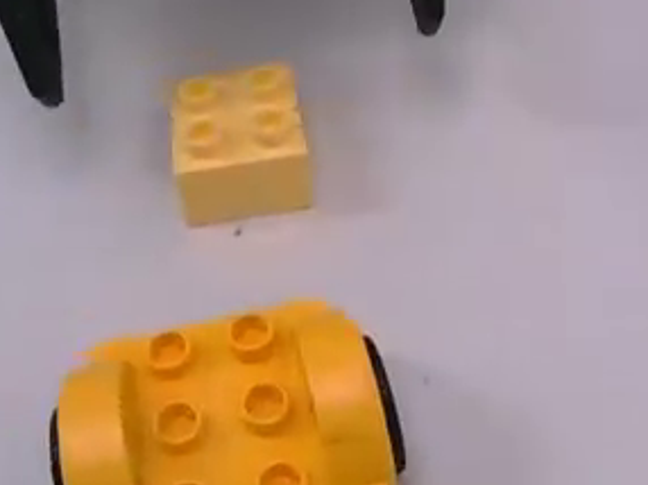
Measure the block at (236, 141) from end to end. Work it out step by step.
Physical span ≈ 3.7 cm
Edge pixels: (225, 73), (249, 216)
Apparent span = √((249 - 225)² + (216 - 73)²) = 145 px
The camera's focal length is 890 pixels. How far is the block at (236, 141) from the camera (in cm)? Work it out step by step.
Distance = focal length · physical span / apparent span = 890 · 3.7 / 145 = 22.7 cm
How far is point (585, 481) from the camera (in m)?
0.166
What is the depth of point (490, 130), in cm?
23.0
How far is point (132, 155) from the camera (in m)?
0.240
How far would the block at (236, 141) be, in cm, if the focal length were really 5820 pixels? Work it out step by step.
Distance = focal length · physical span / apparent span = 5820 · 3.7 / 145 = 148.5 cm
